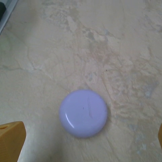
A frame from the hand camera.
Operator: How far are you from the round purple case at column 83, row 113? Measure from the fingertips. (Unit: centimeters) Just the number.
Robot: 3.6
